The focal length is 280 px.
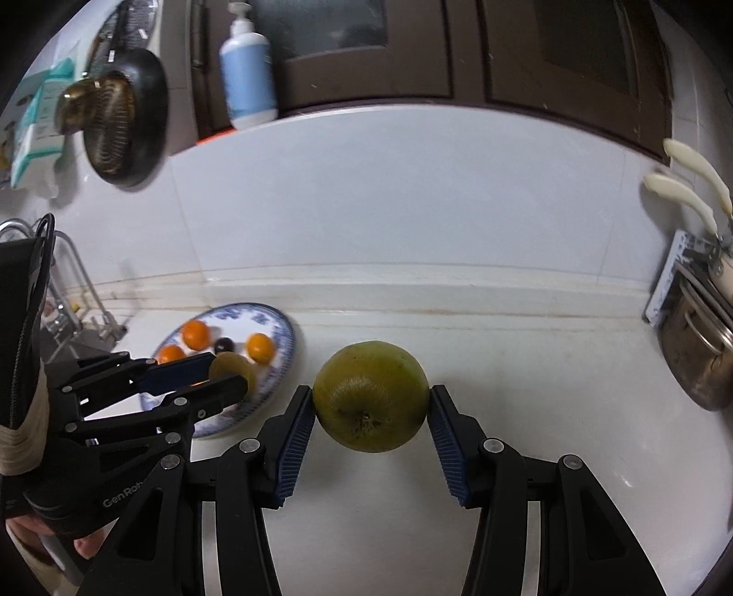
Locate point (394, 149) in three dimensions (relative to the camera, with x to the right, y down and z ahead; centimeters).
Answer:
(2.3, -16.7, 25.0)

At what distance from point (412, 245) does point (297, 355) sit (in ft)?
0.595

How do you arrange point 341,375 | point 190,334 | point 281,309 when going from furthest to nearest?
point 281,309
point 190,334
point 341,375

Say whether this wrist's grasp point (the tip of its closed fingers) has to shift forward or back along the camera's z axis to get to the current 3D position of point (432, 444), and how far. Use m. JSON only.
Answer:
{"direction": "forward", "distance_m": 0.084}

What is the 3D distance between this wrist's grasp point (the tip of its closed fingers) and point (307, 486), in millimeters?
126

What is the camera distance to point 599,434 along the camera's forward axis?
0.185m

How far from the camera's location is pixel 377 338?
322 millimetres

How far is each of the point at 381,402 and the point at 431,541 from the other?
0.141m

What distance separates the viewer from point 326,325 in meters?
0.345

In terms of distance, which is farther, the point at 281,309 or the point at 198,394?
the point at 281,309

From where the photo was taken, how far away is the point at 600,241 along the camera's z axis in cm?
26.5

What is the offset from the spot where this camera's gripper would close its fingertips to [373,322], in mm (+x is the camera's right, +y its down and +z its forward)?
(1, -27, 215)

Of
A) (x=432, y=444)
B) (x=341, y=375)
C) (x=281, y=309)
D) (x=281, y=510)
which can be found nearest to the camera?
(x=341, y=375)

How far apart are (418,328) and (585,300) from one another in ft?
0.795

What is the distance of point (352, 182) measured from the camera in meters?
0.277

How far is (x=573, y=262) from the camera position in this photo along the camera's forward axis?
0.292 m

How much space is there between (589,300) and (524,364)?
0.514 ft

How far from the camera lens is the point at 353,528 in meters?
0.161

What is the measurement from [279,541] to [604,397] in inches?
13.14

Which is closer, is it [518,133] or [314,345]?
[518,133]

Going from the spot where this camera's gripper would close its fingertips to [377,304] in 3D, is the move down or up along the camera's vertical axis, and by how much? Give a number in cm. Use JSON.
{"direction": "up", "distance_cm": 5.0}

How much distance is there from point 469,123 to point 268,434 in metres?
0.298

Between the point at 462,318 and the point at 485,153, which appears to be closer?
the point at 485,153

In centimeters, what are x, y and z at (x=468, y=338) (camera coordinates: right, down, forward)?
(11.2, 2.7, 31.0)

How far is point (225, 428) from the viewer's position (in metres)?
0.217

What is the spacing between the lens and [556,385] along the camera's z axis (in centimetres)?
24.1

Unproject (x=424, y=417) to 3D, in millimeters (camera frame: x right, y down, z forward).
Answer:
(22, 43, 111)
